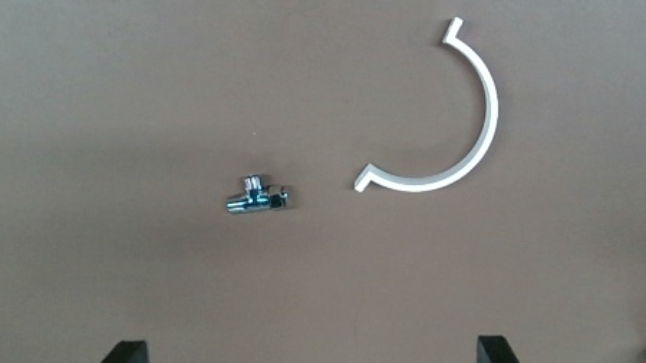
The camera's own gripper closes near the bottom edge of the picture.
[request] if the hand moves 0.96m straight ahead, does it still fall short of the white curved strip
Reply YES or NO.
[reply] NO
[request] how much further does the gripper need to advance to be level with the small metal fitting seen at x=257, y=198
Roughly is fine.
[reply] 0.40m
[request] Exercise: find the lateral displacement from the fingertips to the small metal fitting seen at x=257, y=198. Roughly is fine.
[reply] 0.08m to the left
[request] Is the white curved strip right of the gripper or left of it?
[reply] right
